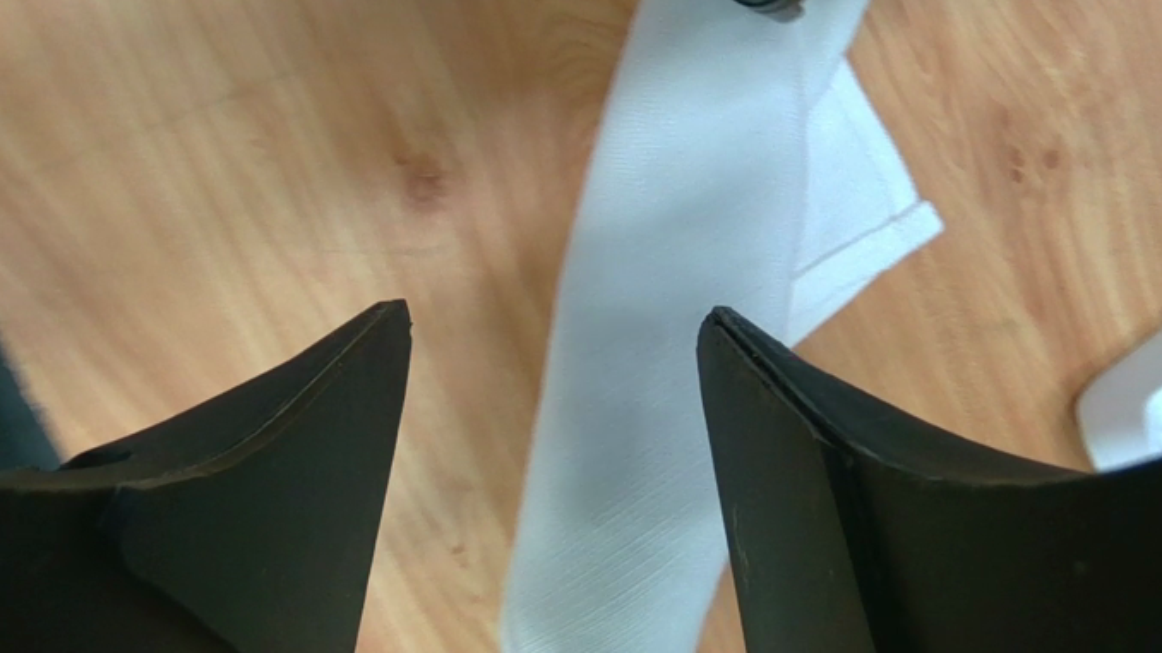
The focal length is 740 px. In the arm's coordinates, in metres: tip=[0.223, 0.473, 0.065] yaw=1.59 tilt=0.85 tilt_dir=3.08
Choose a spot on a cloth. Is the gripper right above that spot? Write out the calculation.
Cloth: at (751, 208)
Where the gripper would land: (533, 295)
Error right in the picture ≈ 0.057 m
Error up in the picture ≈ 0.024 m
Picture right, in the arm's axes = (cos(yaw), sin(yaw)) = (cos(1.59), sin(1.59)) = (-0.019, 1.000)
Picture up, in the arm's axes = (-sin(yaw), cos(yaw)) = (-1.000, -0.019)
Move = error right × picture right + error up × picture up = 0.057 × (-0.019, 1.000) + 0.024 × (-1.000, -0.019) = (-0.025, 0.057) m
Target = tip + move = (0.223, 0.473) + (-0.025, 0.057) = (0.198, 0.530) m
Distance to move = √((-0.025)² + 0.057²) = 0.062 m
Lined up (within 0.02 m)? 0.062 ≥ 0.02, so no
